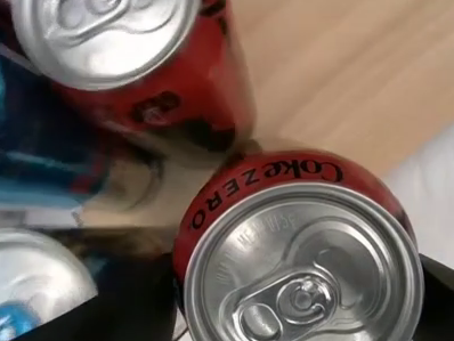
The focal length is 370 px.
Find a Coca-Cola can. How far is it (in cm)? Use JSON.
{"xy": [298, 267], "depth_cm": 8.1}
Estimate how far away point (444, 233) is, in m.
0.25
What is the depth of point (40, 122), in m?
0.11
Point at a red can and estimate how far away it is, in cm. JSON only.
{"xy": [142, 53], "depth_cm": 10.0}
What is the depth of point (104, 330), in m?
0.06
